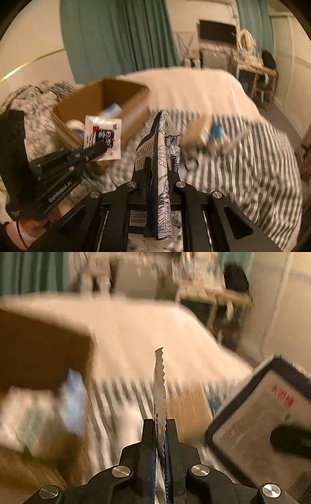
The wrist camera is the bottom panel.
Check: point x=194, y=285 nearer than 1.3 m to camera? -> Nope
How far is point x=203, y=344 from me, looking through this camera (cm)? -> 70.4 cm
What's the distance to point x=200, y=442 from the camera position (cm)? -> 33.4 cm
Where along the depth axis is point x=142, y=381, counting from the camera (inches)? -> 18.8 in
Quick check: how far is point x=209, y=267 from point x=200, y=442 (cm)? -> 256.5 cm
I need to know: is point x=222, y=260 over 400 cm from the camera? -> Nope
